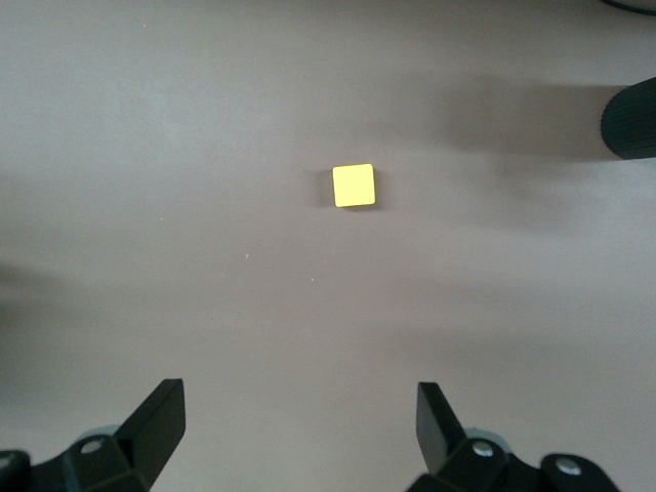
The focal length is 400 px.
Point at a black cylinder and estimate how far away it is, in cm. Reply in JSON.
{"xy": [627, 122], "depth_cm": 46.3}
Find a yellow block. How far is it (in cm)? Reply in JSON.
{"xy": [355, 186], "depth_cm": 49.3}
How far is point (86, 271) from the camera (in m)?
0.571
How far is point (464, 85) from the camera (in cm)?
51.8
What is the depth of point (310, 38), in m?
0.515
